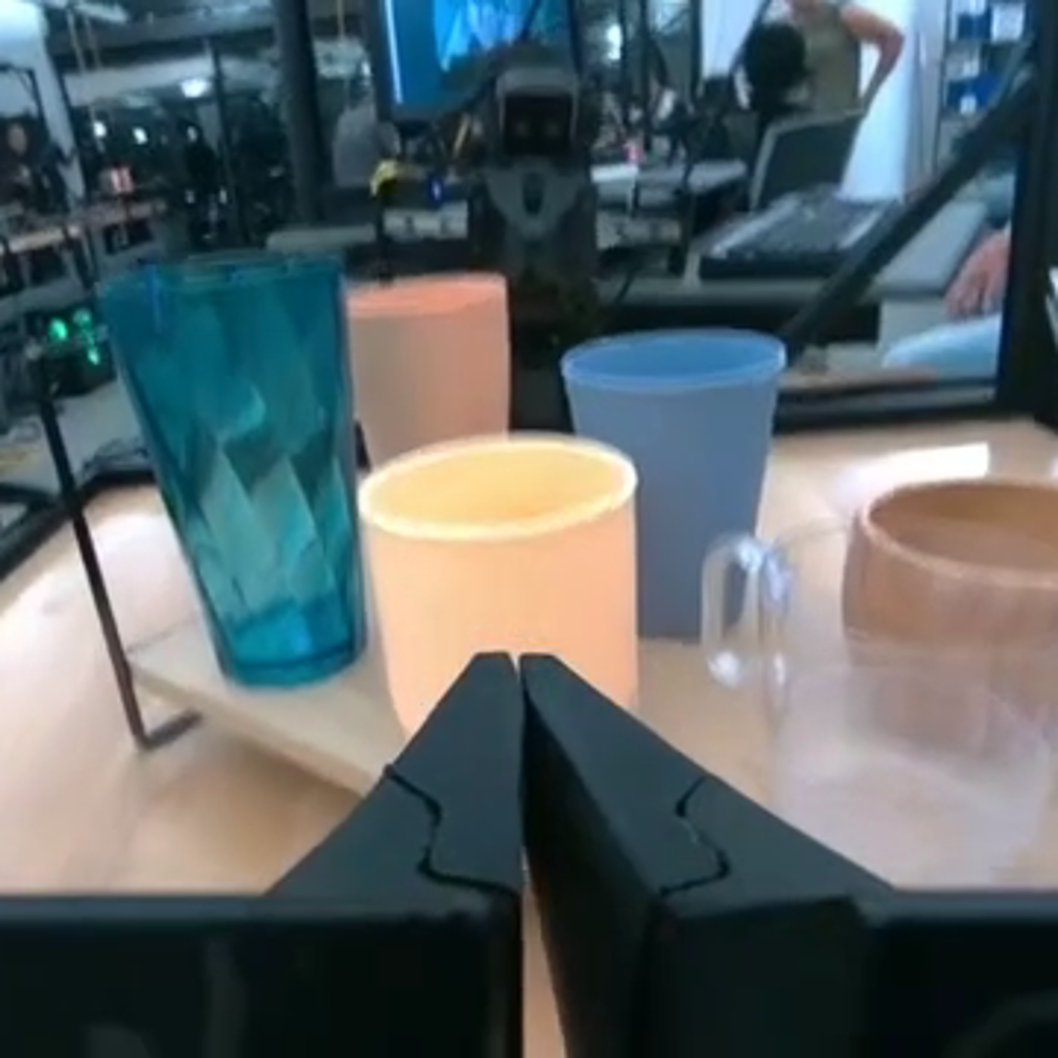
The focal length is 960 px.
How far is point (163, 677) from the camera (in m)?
0.393
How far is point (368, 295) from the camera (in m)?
0.440
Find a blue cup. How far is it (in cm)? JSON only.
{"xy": [668, 386], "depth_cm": 32.0}
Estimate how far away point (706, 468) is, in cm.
33.2
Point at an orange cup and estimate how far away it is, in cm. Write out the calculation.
Location: (471, 583)
Edges: (375, 594), (632, 562)
Size in the image = sqrt((632 - 375)^2 + (594 - 562)^2) = 259 px
True size: about 7.7 cm
Depth = focal length * true size / size in the image = 960 * 7.7 / 259 = 28.5 cm
